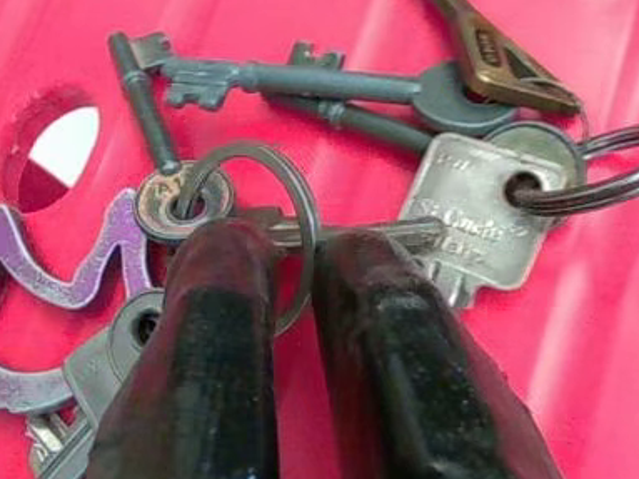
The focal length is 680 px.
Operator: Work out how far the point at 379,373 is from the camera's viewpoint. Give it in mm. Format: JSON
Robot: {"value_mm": 63}
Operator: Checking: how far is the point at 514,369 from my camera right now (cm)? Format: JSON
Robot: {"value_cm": 11.0}
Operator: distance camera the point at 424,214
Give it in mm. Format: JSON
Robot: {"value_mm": 114}
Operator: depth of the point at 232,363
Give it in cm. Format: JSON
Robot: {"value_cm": 6.1}
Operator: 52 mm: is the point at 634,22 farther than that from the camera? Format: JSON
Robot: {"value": true}
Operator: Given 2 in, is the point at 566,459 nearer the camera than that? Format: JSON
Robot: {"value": false}
